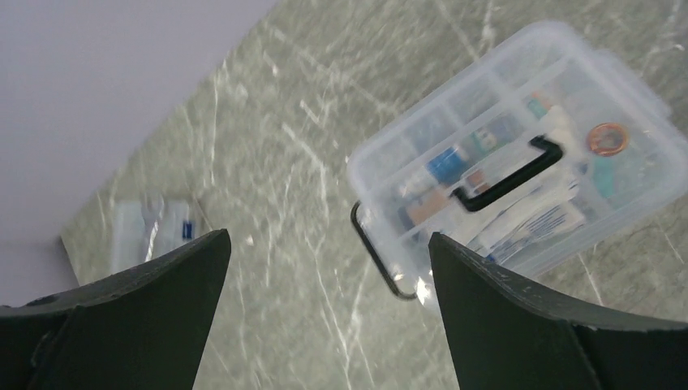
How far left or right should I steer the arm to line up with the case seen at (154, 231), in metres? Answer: 0.26m left
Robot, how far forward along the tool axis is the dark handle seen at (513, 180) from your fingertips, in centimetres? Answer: Approximately 8cm
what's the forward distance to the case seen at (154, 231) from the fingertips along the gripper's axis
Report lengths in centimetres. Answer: Approximately 19cm
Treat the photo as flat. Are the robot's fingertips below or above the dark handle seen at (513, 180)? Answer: Below
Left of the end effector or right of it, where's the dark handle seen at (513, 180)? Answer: Right
